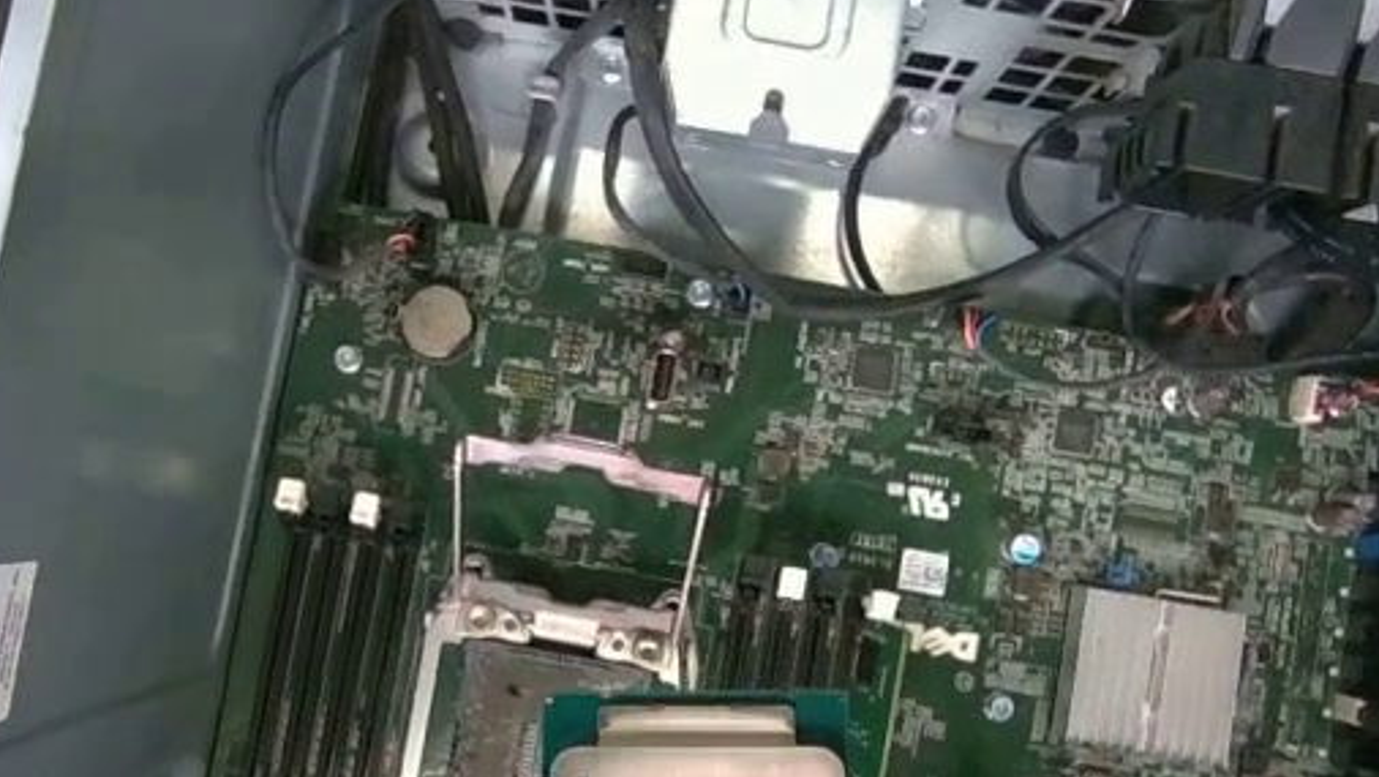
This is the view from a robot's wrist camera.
(1) how far is the cpu cover at pixel column 590, row 462 from the finned heat sink at pixel column 1154, row 669 in real life
Solution: 161 mm.
(2) The finned heat sink width?
Solution: 47 mm.
(3) Depth reading at the cpu cover?
Solution: 302 mm.
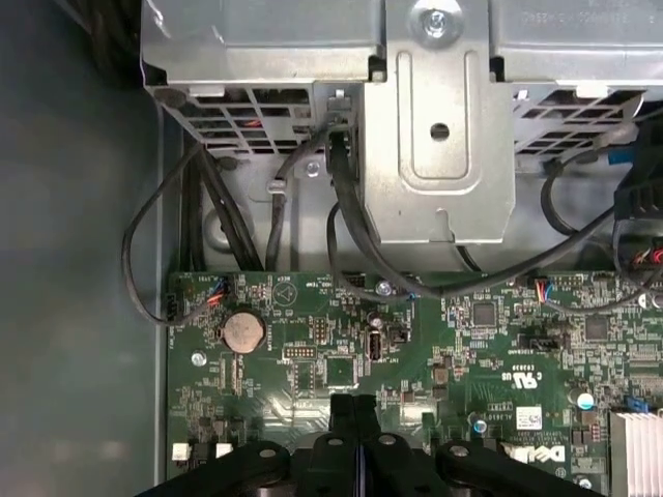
(4) how far is the coin battery at pixel column 244, row 330 from the board at pixel column 311, row 311 in real life
Solution: 34 mm.
(5) The coin battery width?
Solution: 21 mm.
(6) Depth reading at the coin battery?
Solution: 204 mm.
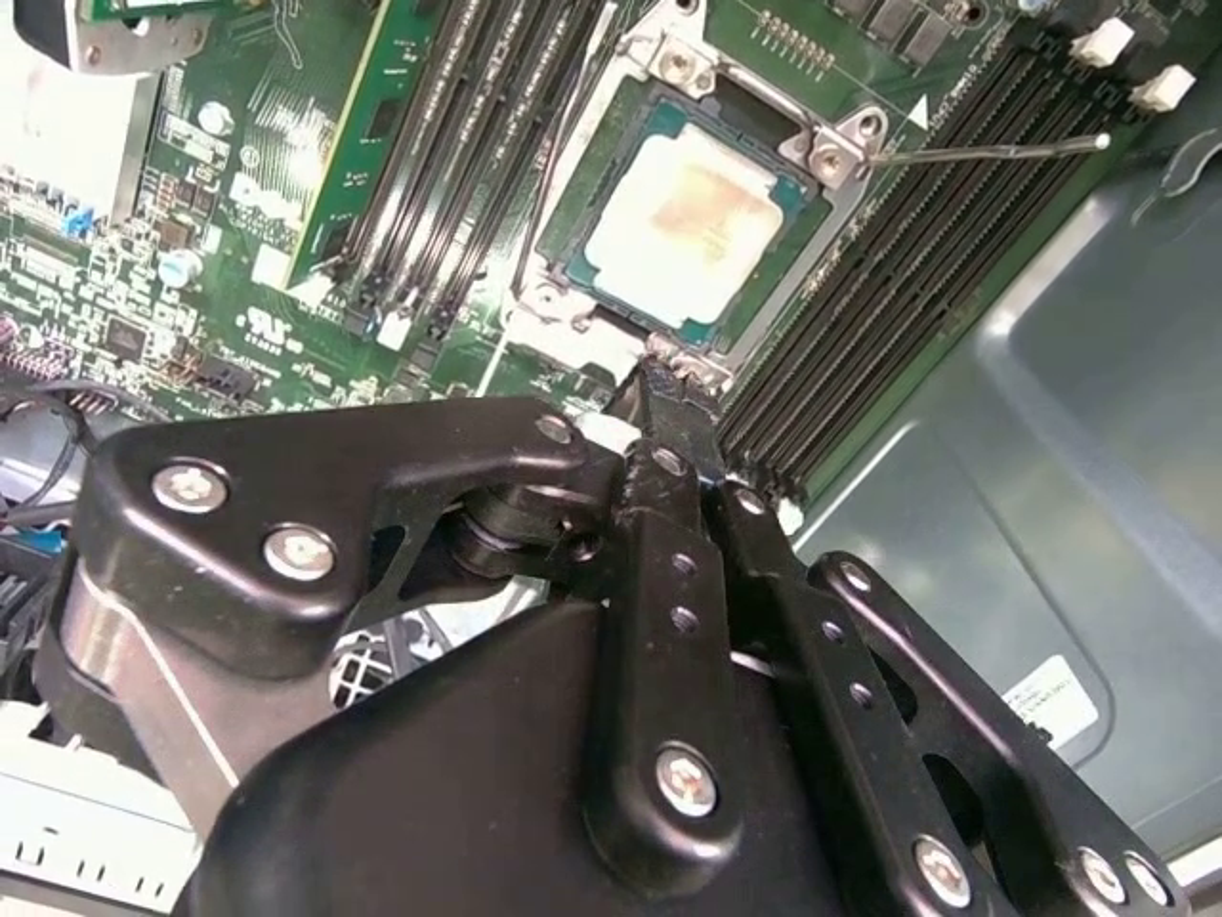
(7) how far is the thin locking lever at pixel column 984, row 149 from the cpu at pixel column 695, row 218 in real life
Solution: 71 mm.
(8) The cpu width?
Solution: 44 mm.
(9) Depth reading at the cpu?
Solution: 201 mm.
